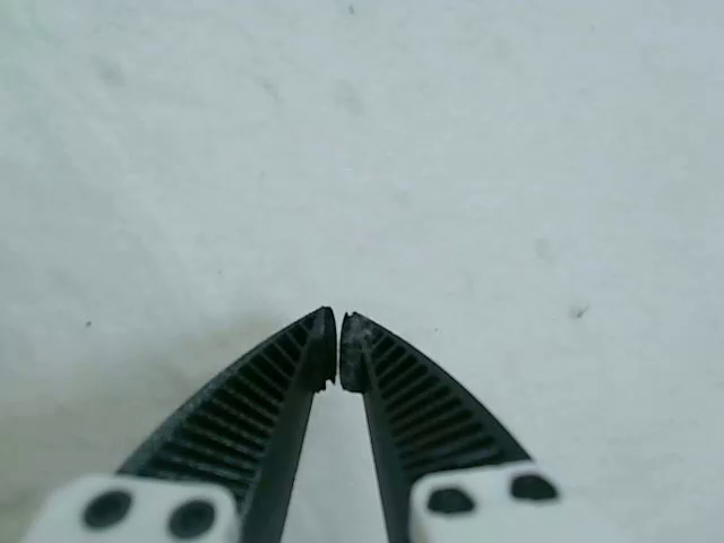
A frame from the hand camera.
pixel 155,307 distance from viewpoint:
5.6 in
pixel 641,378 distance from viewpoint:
7.3 in
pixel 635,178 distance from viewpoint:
7.4 in
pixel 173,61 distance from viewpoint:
5.9 in
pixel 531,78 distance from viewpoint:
7.0 in
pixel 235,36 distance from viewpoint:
6.1 in
